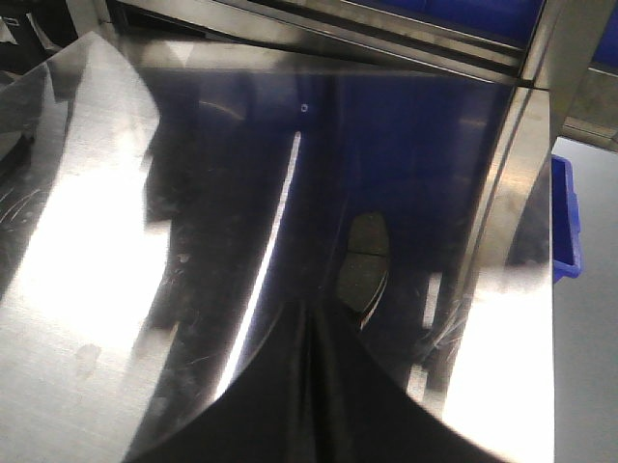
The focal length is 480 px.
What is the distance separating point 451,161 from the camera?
1.551ft

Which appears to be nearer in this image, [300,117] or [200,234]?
[200,234]

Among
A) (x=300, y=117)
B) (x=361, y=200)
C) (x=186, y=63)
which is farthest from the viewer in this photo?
(x=186, y=63)

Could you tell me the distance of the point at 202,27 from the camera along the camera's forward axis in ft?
2.18

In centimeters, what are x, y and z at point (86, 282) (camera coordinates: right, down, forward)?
(-16.9, 5.1, 36.6)

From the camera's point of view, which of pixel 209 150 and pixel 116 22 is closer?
pixel 209 150

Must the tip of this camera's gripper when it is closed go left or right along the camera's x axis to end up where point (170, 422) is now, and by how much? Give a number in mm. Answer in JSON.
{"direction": "left", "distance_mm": 84}

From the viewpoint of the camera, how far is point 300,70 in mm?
595

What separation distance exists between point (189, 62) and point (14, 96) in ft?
0.67

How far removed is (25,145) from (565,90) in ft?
1.94

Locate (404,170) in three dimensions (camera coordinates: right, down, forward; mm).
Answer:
(93, -44, 463)

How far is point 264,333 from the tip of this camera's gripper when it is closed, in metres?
0.23

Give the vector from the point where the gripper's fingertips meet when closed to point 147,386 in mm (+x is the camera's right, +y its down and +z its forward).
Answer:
(-103, 80, 188)

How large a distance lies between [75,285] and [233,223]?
12.9 cm

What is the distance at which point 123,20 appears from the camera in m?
0.70

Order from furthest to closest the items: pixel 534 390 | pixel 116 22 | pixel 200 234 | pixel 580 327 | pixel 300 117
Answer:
pixel 580 327 > pixel 116 22 > pixel 300 117 > pixel 200 234 > pixel 534 390

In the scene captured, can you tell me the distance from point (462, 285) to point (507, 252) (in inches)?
2.17

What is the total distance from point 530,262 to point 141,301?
0.30 m

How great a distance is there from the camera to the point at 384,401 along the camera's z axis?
7.4 cm

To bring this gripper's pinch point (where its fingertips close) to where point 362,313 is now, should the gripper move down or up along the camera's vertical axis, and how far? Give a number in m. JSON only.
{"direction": "down", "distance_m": 0.040}

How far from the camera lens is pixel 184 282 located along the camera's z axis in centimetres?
36.7

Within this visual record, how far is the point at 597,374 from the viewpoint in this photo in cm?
114.3

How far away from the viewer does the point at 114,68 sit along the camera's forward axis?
596mm

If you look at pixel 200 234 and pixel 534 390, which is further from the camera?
pixel 200 234

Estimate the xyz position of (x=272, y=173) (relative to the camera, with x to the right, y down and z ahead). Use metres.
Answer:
(-0.034, -0.041, 0.459)

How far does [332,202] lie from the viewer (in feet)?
1.41

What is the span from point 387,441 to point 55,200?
0.44 meters
